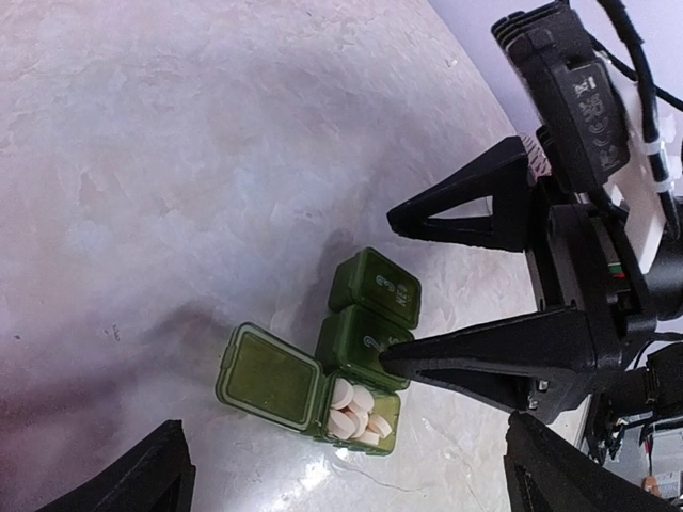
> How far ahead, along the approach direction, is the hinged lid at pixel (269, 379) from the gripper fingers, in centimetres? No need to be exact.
Around 3cm forward.
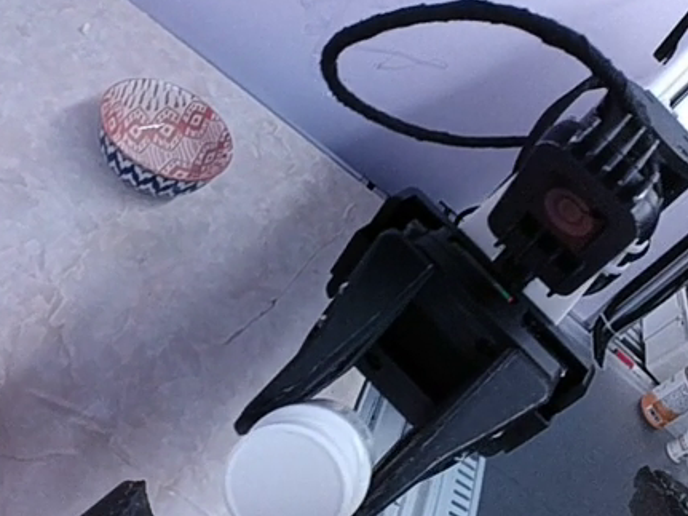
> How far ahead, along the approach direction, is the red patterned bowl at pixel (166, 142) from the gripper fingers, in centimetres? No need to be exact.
Around 39cm forward.
